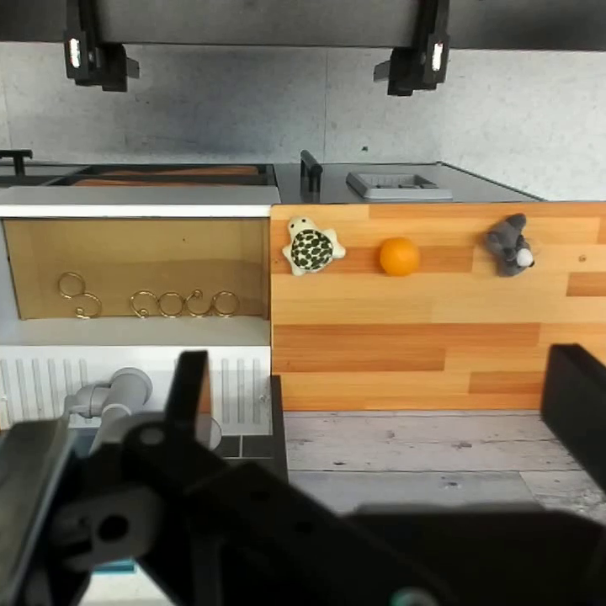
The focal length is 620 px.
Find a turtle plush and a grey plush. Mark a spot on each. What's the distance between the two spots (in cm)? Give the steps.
Turtle plush: at (312, 245), depth ≈ 67.2 cm
Grey plush: at (508, 245), depth ≈ 65.1 cm
Gap across the image ≈ 20.5 cm
Depth gap = 67.2 − 65.1 = 2.1 cm
Straight-line distance = √(gap across the image² + depth gap²) = √(20.5² + 2.1²) = 20.6 cm
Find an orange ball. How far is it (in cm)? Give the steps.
Pixel: (398, 256)
Edge pixels: (377, 256), (420, 256)
Size in pixels = 420 − 377 = 43 px
True size ≈ 4.6 cm
Depth = focal length × true size / size in pixels = 620 × 4.6 / 43 = 66.3 cm
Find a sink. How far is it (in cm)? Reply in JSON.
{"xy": [133, 194], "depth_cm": 75.8}
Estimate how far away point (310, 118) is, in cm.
119.6
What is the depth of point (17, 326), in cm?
78.3
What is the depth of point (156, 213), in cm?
69.3
